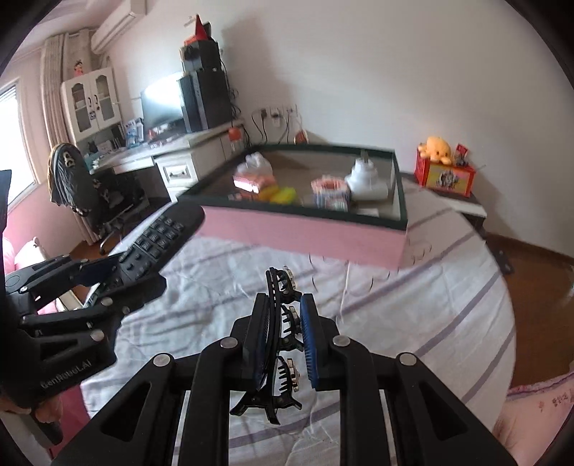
The camera's distance to the point at (274, 250) comes out to twenty-five centimetres.
Looking through the camera, the point at (276, 90) is about one hundred ten centimetres away.
From the camera's viewpoint, the farther of the point at (250, 165) and the point at (429, 97) is the point at (429, 97).
The camera is separated from the point at (247, 333) by eight centimetres.
Measured from the camera, the closer of the point at (173, 79) and the point at (299, 358) is the point at (299, 358).
The distance separating the point at (299, 358) and the point at (173, 79) is roughly one hundred sixty-nine centimetres.
